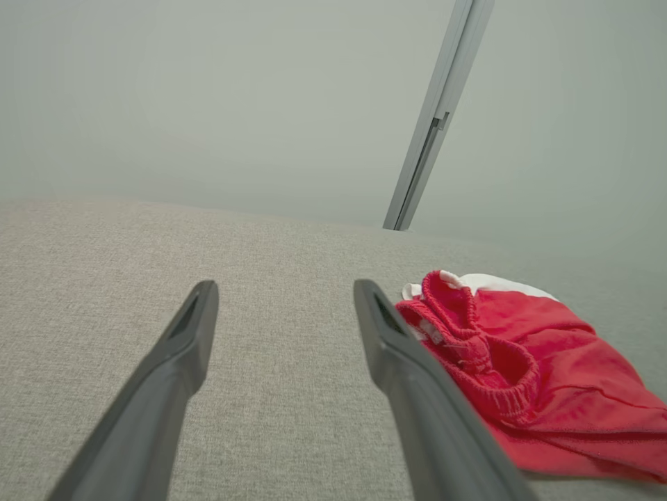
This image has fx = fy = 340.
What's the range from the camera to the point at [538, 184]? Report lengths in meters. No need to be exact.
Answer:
about 0.77 m
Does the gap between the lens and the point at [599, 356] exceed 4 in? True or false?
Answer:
true
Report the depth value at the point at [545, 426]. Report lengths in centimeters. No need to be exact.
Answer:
about 20 cm
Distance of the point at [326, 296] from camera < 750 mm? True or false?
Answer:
true
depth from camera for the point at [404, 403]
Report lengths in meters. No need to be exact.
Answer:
about 0.07 m
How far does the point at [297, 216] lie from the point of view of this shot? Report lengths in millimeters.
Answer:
about 735 mm
